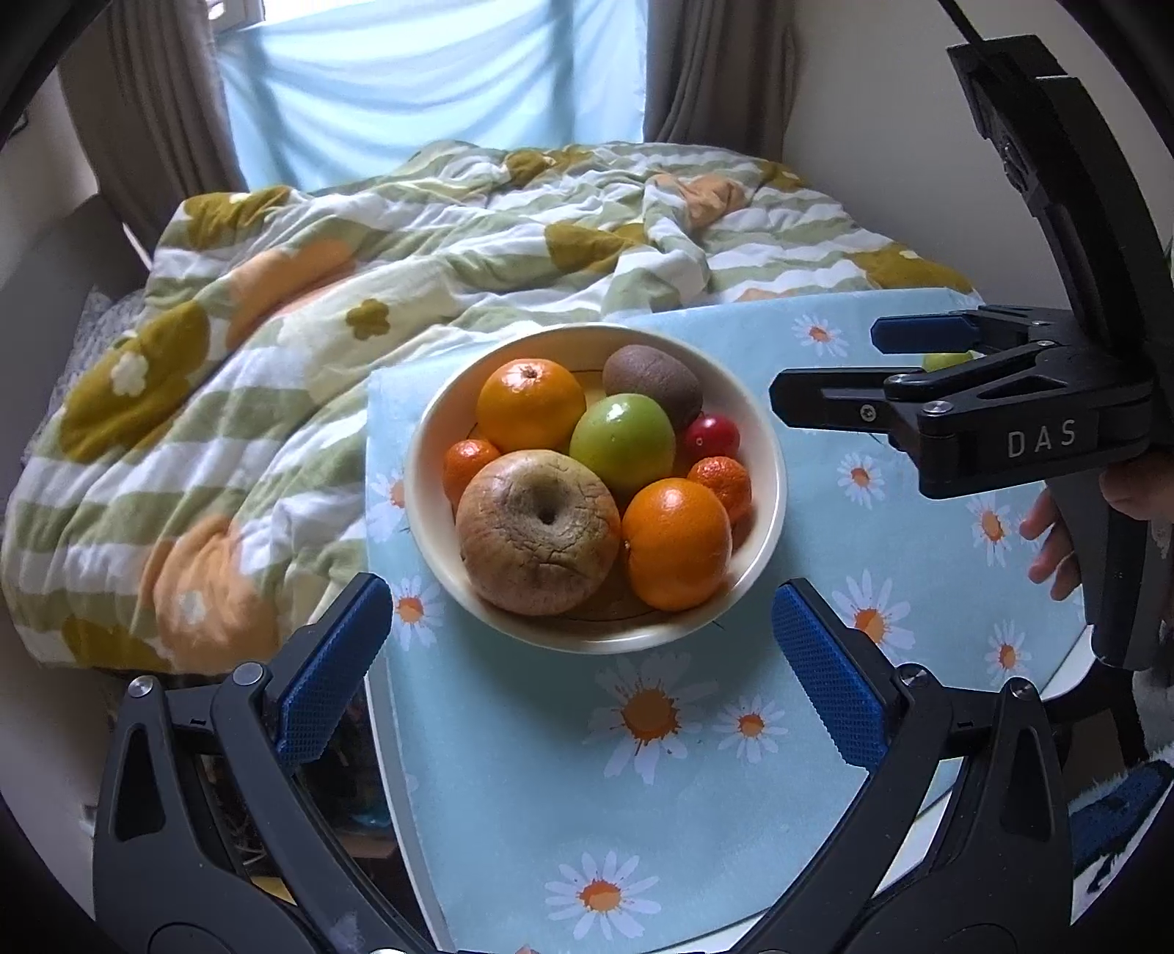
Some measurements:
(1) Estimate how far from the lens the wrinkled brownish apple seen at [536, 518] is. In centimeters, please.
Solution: 17.7 centimeters.
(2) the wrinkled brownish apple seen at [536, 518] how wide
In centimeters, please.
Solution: 6.6 centimeters.
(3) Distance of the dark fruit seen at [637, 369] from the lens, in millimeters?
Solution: 255 millimeters.
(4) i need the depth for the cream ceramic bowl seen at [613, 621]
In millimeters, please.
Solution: 200 millimeters.
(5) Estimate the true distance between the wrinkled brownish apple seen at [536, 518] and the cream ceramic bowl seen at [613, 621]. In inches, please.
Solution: 2.6 inches.
